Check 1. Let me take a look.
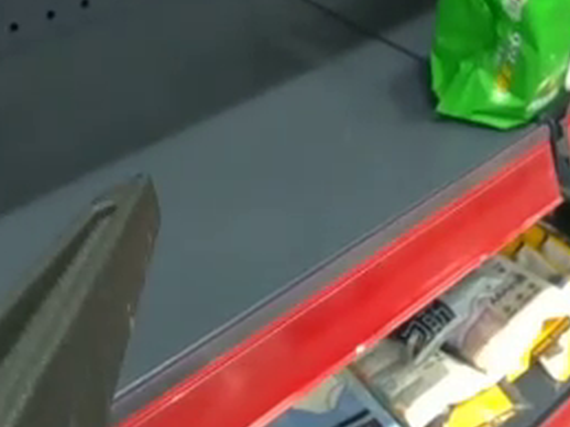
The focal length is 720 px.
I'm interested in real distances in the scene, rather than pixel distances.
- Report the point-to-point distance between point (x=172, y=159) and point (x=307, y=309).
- 132 millimeters.
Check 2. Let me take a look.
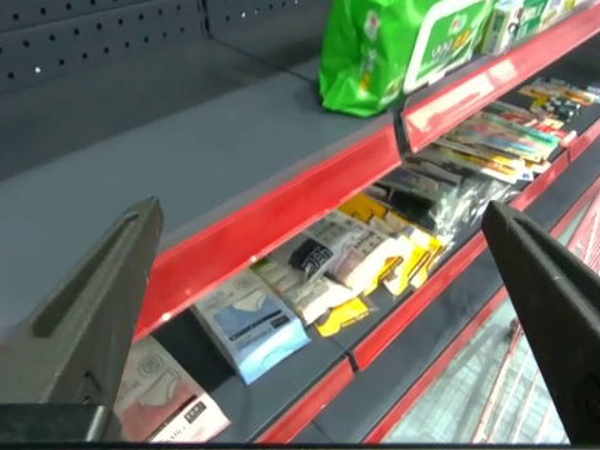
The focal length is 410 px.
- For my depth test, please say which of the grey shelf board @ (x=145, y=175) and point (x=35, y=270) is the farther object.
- The grey shelf board @ (x=145, y=175).
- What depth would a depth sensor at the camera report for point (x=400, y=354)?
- 1066 millimeters.
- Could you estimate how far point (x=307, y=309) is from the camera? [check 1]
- 327 millimeters.
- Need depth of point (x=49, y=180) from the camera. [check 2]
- 313 millimeters.
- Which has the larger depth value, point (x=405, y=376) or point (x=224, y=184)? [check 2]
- Point (x=405, y=376).
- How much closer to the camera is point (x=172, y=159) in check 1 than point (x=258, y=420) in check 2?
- 177 millimeters.
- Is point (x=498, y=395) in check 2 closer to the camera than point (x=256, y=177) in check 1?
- Nope.
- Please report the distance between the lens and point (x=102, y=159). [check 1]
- 420 millimeters.
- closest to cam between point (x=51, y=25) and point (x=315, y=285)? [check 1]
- Point (x=315, y=285).
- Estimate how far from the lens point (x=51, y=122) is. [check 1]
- 455 millimeters.
